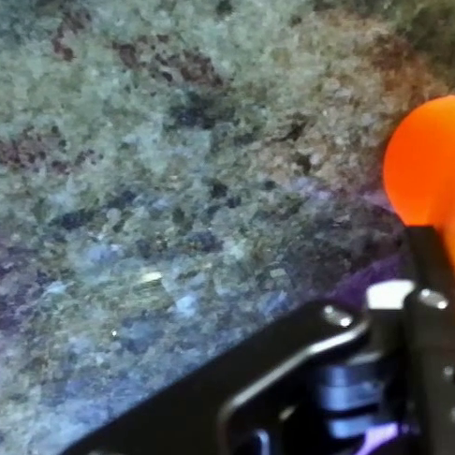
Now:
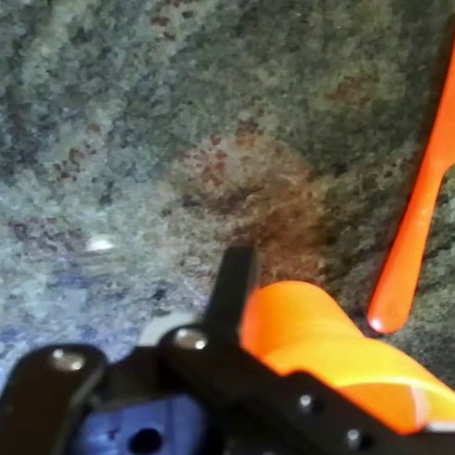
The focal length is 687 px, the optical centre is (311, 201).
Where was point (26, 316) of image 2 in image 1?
[143, 172]
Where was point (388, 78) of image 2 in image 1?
out of view
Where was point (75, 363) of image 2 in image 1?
on the gripper
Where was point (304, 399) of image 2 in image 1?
on the gripper
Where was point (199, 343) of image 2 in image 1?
on the gripper
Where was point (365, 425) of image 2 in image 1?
on the gripper
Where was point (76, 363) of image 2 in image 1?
on the gripper
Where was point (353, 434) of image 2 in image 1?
on the gripper
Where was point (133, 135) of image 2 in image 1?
out of view
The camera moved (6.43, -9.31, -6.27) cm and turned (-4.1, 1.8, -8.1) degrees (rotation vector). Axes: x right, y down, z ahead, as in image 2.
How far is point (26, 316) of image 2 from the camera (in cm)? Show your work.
Same point in image 1: (143, 172)
Lens distortion: small
Corrected for the turn = (143, 172) rotated by (4.1, -1.8, 8.1) degrees = (128, 97)
Parallax in y = 97 - 316 = -219 px
Pixels from centre = 97 - 201 = -104 px
Depth = (focal length * move down - pixels from centre * move ahead) / parallax = (687 * (-9.31) - (-104) * (-6.27)) / (-219) = (-6395.97 - 652.08) / (-219) = -7048.05 / (-219) = 32.2 cm
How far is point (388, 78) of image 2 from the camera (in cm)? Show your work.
Same point in image 1: out of view, so can't triangulate
Depth by eye: about 31.9 cm
